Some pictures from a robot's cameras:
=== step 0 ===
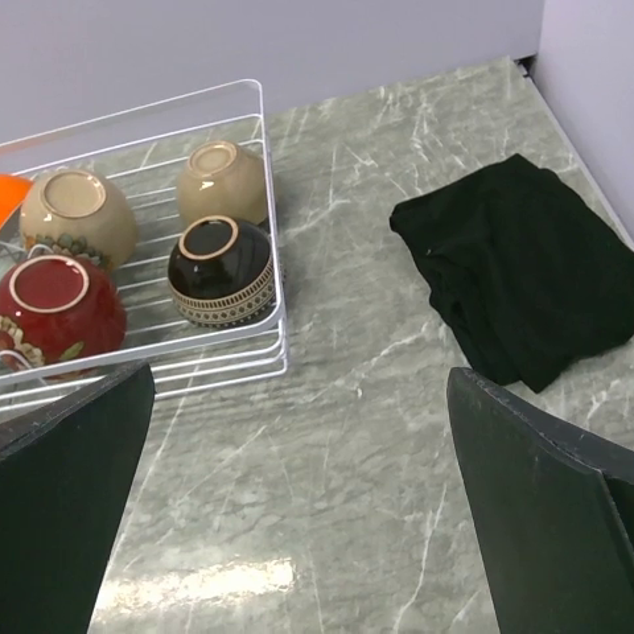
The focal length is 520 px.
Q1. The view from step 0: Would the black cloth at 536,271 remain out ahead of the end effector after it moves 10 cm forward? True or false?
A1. true

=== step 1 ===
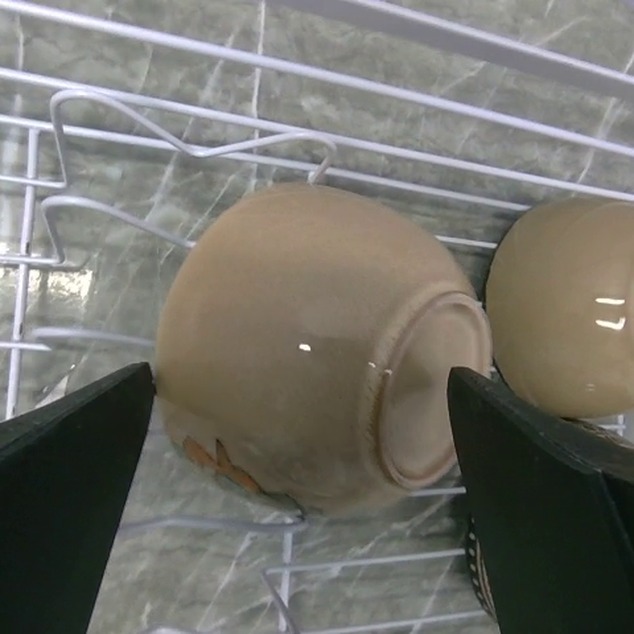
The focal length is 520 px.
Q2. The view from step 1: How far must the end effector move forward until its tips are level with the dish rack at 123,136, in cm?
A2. roughly 11.6 cm

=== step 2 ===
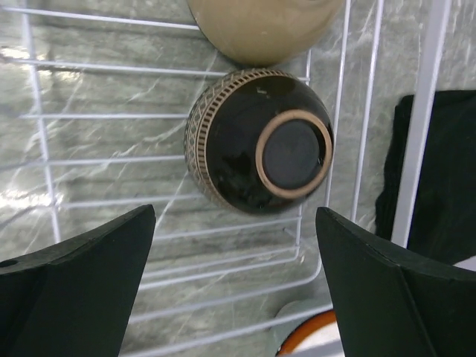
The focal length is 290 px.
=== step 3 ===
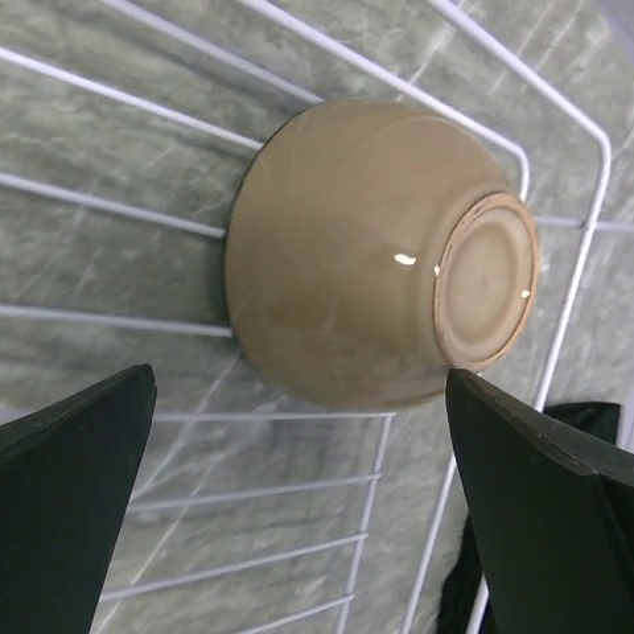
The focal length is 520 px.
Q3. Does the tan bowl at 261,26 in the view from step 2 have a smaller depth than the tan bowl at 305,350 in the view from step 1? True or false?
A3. false

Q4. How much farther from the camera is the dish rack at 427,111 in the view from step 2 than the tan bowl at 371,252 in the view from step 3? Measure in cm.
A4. 2.3 cm

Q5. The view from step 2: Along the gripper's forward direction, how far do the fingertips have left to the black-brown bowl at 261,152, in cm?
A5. roughly 3.8 cm

